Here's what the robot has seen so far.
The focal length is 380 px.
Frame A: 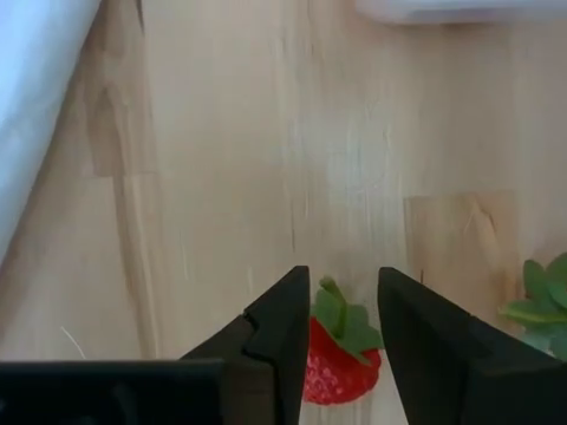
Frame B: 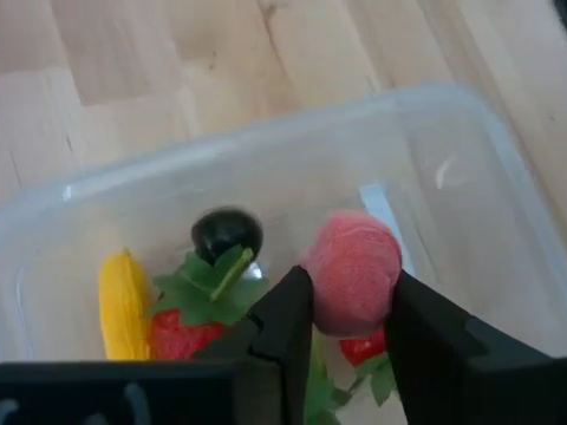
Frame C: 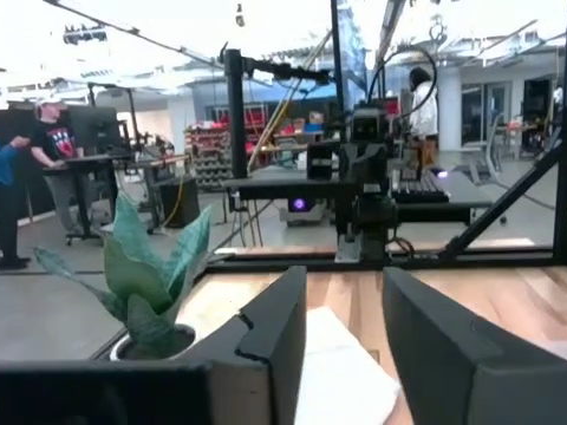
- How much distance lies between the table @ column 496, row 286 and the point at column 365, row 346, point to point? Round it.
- 29 cm
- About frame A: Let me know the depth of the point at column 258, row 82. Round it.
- 14 cm
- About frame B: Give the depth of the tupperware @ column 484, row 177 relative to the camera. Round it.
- 19 cm
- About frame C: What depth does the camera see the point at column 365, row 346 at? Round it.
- 51 cm
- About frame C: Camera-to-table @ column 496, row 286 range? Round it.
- 64 cm
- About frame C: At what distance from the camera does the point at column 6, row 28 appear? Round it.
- 425 cm
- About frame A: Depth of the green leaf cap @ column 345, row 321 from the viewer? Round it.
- 12 cm
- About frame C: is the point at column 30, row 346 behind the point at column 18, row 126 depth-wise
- No
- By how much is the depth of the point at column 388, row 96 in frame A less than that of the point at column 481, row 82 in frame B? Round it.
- 7 cm
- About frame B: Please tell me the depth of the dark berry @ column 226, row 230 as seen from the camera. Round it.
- 14 cm
